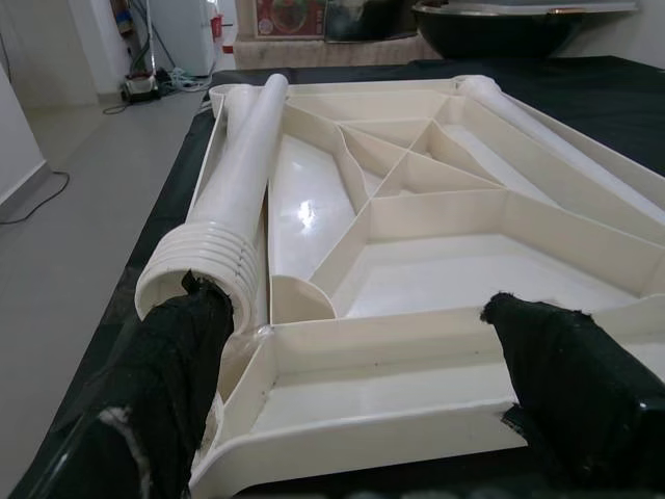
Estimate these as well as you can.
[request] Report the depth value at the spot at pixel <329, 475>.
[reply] 6.3 inches
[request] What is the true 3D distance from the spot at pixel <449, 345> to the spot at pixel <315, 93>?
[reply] 16.9 inches
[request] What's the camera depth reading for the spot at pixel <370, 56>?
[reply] 42.7 inches
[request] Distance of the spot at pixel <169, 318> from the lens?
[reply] 3.1 inches
